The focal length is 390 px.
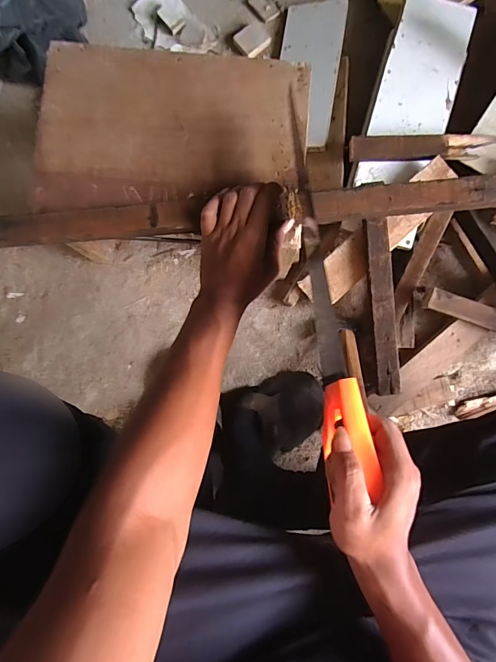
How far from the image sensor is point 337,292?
2.047 ft

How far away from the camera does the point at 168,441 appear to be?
0.28 metres

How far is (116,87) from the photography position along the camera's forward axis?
0.46 meters

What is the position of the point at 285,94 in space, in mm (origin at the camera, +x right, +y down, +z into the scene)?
(44, -278, 455)

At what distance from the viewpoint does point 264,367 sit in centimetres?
66.2

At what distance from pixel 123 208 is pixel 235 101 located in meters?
0.18

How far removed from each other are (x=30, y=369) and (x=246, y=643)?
52.7 cm

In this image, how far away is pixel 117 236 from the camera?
0.44 m

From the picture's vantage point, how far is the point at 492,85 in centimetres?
62.9

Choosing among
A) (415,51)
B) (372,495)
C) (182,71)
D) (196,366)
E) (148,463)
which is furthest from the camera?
(415,51)

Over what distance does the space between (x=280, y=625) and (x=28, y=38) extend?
2.605 feet

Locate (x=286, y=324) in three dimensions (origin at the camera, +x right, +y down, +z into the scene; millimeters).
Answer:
(66, -11, 662)

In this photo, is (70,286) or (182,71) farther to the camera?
(70,286)

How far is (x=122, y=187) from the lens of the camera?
45.5cm

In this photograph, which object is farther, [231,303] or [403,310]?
[403,310]

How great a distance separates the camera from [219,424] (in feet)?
2.02

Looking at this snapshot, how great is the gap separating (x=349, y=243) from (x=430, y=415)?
1.114ft

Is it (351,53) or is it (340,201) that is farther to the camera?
(351,53)

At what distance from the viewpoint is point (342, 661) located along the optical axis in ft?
1.02

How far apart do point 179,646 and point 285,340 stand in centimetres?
44.5

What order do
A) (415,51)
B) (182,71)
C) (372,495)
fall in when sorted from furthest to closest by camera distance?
(415,51)
(182,71)
(372,495)

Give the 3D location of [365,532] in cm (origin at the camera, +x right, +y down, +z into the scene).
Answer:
(8.7, 14.9, 28.7)

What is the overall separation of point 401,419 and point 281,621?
449 mm
